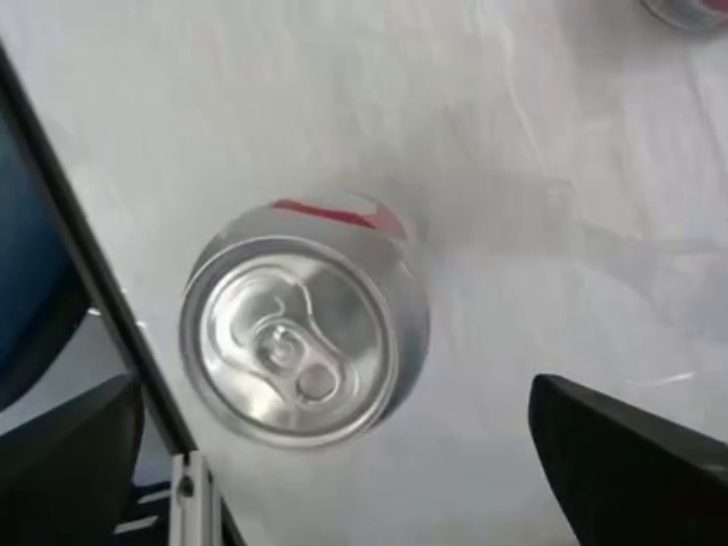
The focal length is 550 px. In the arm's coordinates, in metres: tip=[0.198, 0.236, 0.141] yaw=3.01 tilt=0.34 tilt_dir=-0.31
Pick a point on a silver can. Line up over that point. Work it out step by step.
Silver can: pixel (304, 309)
Spot straight below the gripper: (367, 361)
Offset right in the image ≈ -0.016 m
Offset up in the image ≈ 0.011 m
Image right, in the arm's axes = (cos(yaw), sin(yaw)) = (cos(3.01), sin(3.01)) = (-0.991, 0.131)
Image up, in the arm's axes = (-sin(yaw), cos(yaw)) = (-0.131, -0.991)
Move = offset right * image right + offset up * image up = -0.016 * (-0.991, 0.131) + 0.011 * (-0.131, -0.991) = (0.014, -0.013) m
New position = tip + move = (0.198, 0.236) + (0.014, -0.013) = (0.212, 0.223) m
Distance to move = sqrt(0.014^2 + (-0.013)^2) = 0.019 m
Lined up before moving (within 0.02 m)? 0.019 < 0.02, so yes
